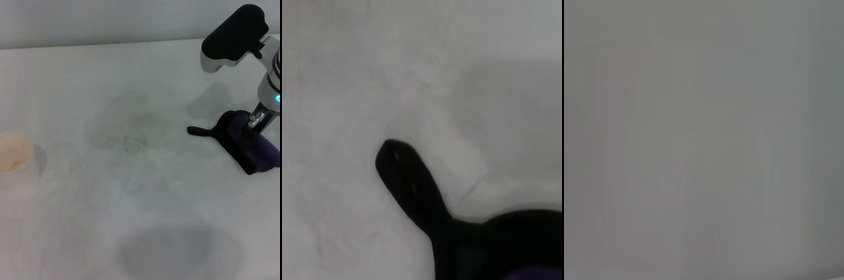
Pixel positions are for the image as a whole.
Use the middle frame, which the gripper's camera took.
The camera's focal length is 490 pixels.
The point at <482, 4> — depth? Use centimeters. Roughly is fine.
20 cm
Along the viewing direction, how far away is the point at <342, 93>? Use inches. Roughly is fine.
7 in
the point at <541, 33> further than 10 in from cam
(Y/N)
N
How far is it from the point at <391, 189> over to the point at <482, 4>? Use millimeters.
86 mm
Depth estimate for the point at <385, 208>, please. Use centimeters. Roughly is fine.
18 cm
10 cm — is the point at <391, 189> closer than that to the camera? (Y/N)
N
